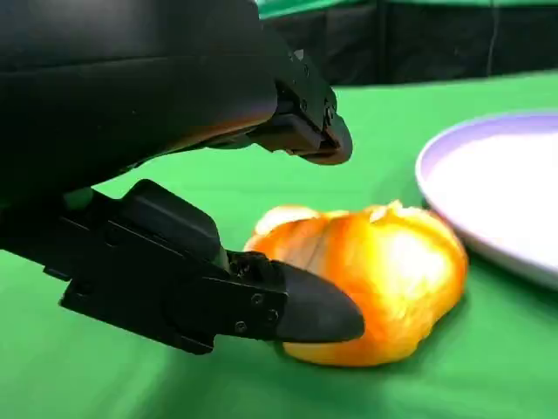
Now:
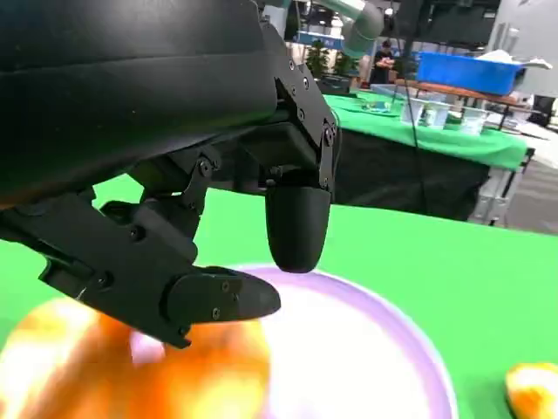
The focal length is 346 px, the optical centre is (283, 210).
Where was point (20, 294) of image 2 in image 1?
[287, 173]
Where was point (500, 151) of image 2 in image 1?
out of view
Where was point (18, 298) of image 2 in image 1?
[287, 175]
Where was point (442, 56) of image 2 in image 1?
out of view
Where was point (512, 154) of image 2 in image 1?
out of view
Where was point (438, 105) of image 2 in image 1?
out of view
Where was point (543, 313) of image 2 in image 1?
out of view
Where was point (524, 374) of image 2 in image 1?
out of view
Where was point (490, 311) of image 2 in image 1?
out of view
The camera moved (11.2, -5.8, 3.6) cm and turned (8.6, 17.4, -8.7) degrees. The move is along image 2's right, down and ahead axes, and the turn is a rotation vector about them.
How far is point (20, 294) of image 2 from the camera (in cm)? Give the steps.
Same point in image 1: (287, 173)
Lens distortion: small
With the camera's turn undone = (287, 173) rotated by (-8.6, -17.4, 8.7) degrees = (181, 218)
Parallax in x = 181 − 20 = 161 px
Pixels from centre = 181 − 283 = -102 px
Depth = (focal length × move right − pixels from centre × move ahead) ÷ parallax = (346 × 11.2 − (-102) × 3.6) ÷ 161 = (3875.2 − (-367.2)) ÷ 161 = 4242.4 ÷ 161 = 26.4 cm
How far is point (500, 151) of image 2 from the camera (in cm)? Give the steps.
Same point in image 1: out of view, so can't triangulate
Depth ≈ 77.8 cm
